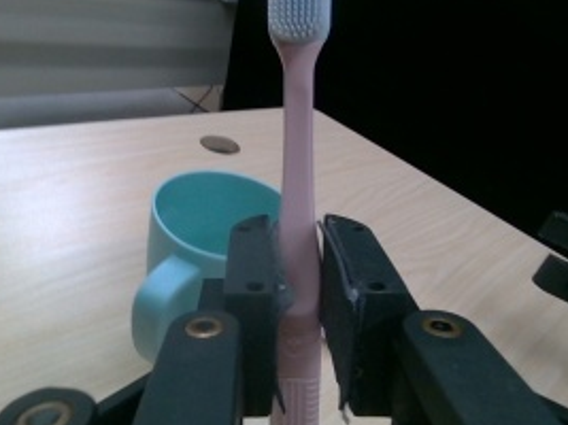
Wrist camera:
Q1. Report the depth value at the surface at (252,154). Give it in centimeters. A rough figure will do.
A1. about 56 centimeters

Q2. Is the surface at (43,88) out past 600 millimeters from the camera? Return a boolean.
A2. true

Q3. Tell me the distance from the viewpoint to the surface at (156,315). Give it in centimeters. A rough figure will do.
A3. about 20 centimeters

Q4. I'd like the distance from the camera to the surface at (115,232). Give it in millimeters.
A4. about 366 millimeters

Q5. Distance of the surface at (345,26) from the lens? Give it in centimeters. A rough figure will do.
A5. about 147 centimeters

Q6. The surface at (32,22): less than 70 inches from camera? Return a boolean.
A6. true

